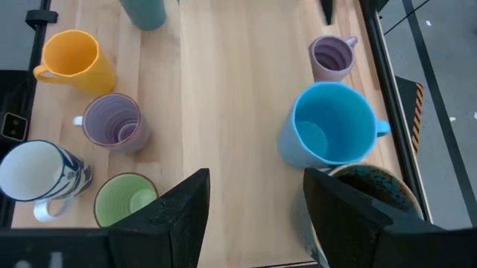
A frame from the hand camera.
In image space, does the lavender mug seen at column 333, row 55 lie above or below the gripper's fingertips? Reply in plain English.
The lavender mug seen at column 333, row 55 appears above the gripper's fingertips in the image.
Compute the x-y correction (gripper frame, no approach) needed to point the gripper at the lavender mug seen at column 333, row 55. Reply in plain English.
To line the gripper up with the lavender mug seen at column 333, row 55 in its own frame, it should move 171 mm right and 38 mm up.
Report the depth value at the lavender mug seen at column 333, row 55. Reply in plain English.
From the lens, the lavender mug seen at column 333, row 55 is about 457 mm away.
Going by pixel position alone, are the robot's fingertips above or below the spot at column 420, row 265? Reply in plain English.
The robot's fingertips appear above the spot at column 420, row 265 in the camera image.
